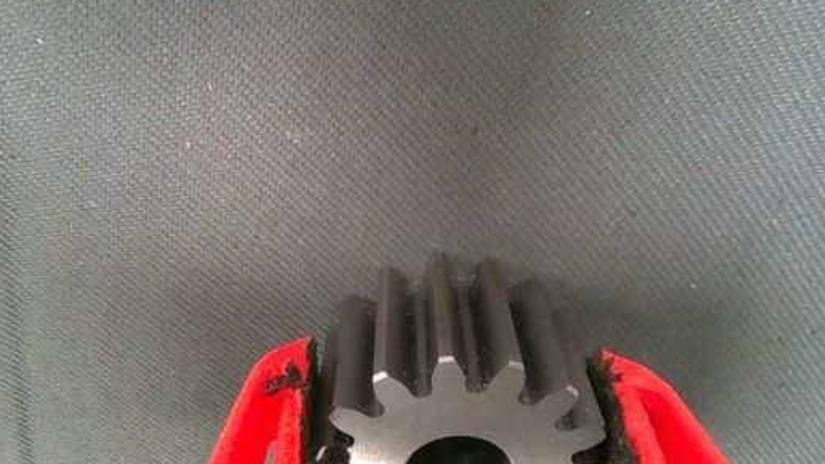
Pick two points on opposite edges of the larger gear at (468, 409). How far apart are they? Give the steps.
Physical size ≈ 3.6 cm
Endpoints: (323, 400), (601, 418)
Size in the image = sqrt((601 - 323)^2 + (418 - 400)^2) = 279 px
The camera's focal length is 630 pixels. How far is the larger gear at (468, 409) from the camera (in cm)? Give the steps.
Depth = focal length * physical size / size in the image = 630 * 3.6 / 279 = 8.1 cm
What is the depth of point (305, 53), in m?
0.086
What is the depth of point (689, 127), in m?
0.090
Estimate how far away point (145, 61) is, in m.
0.086
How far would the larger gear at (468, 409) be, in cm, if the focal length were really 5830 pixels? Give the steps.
Depth = focal length * physical size / size in the image = 5830 * 3.6 / 279 = 75.2 cm
